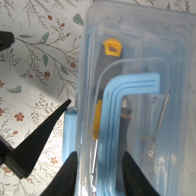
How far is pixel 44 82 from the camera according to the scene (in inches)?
8.63

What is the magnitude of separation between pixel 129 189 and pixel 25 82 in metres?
0.23

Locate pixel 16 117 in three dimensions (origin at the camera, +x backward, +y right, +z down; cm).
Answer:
(-21.8, -15.9, 3.5)

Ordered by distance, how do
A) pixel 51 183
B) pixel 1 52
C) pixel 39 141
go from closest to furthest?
pixel 51 183, pixel 39 141, pixel 1 52

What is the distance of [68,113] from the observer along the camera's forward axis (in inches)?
4.54

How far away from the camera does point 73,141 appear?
0.379ft

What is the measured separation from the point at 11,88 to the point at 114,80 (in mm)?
214

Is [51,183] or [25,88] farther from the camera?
[25,88]

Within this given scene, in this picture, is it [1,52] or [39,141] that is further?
[1,52]

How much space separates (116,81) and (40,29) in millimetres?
206

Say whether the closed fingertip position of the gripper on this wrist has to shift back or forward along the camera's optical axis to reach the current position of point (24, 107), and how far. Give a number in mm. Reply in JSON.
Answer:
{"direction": "forward", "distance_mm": 123}

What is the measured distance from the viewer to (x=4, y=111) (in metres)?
0.22

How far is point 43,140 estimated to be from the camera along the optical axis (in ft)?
0.33

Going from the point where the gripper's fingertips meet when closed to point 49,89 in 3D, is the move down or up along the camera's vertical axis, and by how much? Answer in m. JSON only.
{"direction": "up", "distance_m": 0.065}

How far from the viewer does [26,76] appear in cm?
21.7

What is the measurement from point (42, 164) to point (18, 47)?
219 millimetres

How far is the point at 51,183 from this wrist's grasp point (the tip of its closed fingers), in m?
0.04

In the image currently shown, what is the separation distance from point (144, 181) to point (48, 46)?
243 millimetres

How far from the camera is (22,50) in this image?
21.6 centimetres

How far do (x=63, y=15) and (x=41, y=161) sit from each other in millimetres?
275

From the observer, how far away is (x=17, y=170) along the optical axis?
8.5 cm

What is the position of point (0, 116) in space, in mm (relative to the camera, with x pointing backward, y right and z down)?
(-216, -187, 33)

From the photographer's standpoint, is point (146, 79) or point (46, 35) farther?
point (46, 35)

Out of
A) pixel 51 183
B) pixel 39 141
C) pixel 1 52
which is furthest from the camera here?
pixel 1 52

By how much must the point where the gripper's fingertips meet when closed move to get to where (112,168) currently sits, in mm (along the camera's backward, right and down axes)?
(-8, 13, 13)

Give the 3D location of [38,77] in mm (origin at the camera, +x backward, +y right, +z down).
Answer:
(-218, -116, -37)

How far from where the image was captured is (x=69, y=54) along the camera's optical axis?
0.22 metres
